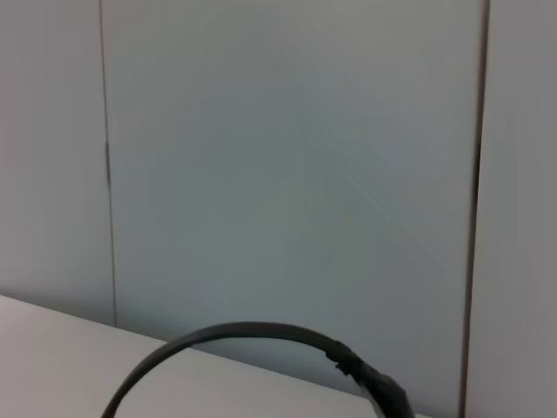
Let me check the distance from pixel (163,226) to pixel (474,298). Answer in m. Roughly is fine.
Somewhere around 0.32 m.
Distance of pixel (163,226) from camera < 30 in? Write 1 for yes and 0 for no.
1
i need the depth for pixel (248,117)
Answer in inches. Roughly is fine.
Around 19 in.
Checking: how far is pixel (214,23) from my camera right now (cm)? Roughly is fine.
Roughly 48 cm.
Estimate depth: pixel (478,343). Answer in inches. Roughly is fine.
About 15 in from the camera.
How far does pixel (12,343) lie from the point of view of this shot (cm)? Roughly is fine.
Around 53 cm.
